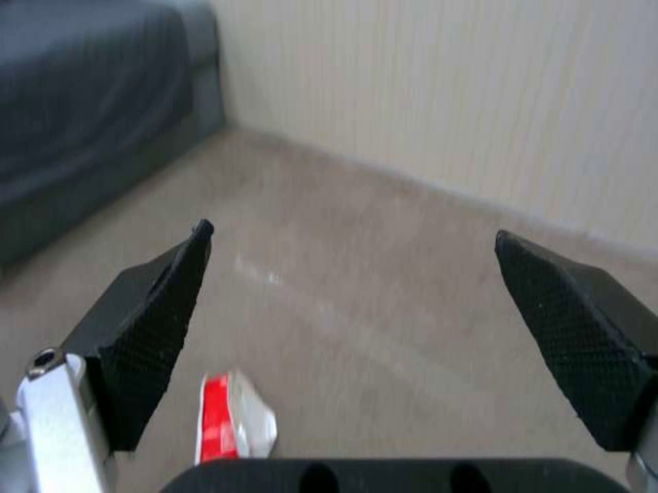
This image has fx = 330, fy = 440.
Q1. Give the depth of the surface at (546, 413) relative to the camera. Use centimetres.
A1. about 46.9 cm

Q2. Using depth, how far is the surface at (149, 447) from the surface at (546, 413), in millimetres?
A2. about 548 mm

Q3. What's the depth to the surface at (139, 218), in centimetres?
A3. about 79.6 cm

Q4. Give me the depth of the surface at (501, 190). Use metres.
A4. about 0.788 m

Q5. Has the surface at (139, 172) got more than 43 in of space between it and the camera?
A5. no

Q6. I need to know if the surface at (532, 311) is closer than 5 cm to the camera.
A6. no

